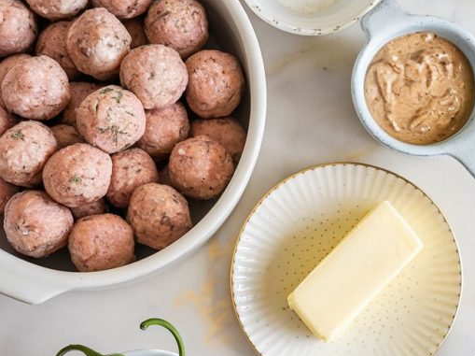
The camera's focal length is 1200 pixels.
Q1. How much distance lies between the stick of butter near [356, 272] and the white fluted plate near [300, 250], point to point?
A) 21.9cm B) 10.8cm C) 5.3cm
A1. C) 5.3cm

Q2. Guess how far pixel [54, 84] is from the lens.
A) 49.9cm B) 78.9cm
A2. B) 78.9cm

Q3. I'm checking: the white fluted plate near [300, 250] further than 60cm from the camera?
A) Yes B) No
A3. A) Yes

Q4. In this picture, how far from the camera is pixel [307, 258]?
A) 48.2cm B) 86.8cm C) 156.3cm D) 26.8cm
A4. B) 86.8cm

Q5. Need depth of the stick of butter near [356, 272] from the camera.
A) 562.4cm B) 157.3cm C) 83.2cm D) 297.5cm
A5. C) 83.2cm

